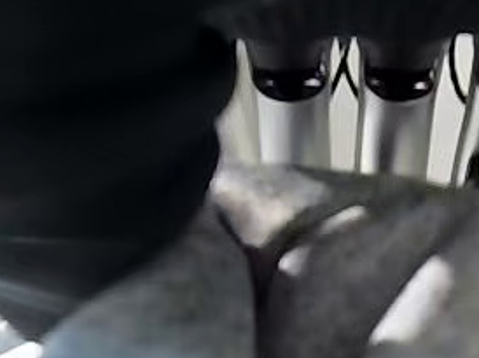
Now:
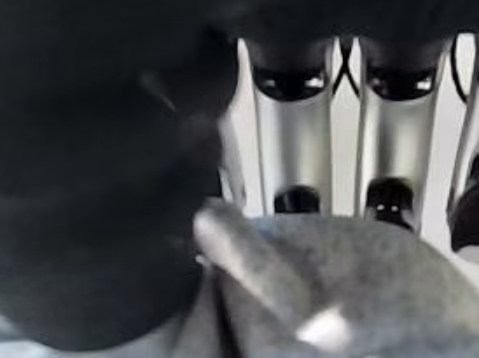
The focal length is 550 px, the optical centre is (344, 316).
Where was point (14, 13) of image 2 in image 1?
on the gripper
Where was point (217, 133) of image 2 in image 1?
on the gripper
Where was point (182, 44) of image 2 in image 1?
on the gripper
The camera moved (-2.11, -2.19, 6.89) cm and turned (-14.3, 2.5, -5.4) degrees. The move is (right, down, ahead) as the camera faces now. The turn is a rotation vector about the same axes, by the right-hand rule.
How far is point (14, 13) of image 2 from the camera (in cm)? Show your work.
Same point in image 1: it moves with the camera, so can't triangulate
Depth by eye ~ 4.7 cm
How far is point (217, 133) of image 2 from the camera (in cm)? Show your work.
Same point in image 1: it moves with the camera, so can't triangulate
Depth by eye ~ 7.4 cm
